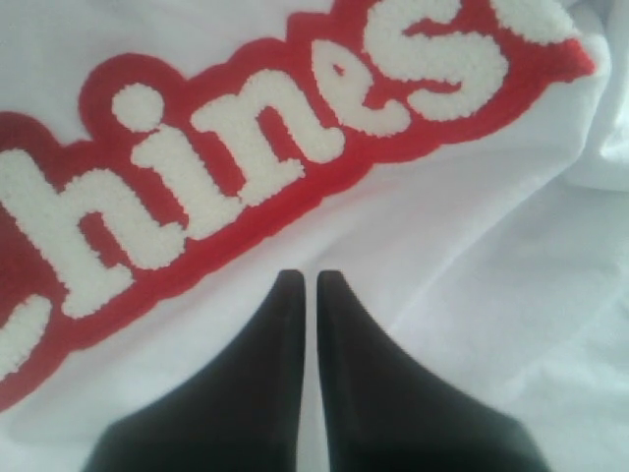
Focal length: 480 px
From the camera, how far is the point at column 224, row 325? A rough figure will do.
The depth is 18 cm.
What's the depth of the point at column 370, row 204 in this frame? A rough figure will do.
Estimated at 19 cm.
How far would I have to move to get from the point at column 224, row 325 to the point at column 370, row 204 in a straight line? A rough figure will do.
Close to 7 cm.
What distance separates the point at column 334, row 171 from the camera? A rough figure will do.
Maybe 18 cm.
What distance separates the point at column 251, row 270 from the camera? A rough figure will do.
Somewhere near 18 cm.
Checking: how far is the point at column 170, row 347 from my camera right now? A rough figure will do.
18 cm.
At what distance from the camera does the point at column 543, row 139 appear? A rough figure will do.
Roughly 19 cm from the viewpoint.
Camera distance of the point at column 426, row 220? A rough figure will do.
The camera is 20 cm from the point at column 426, row 220.
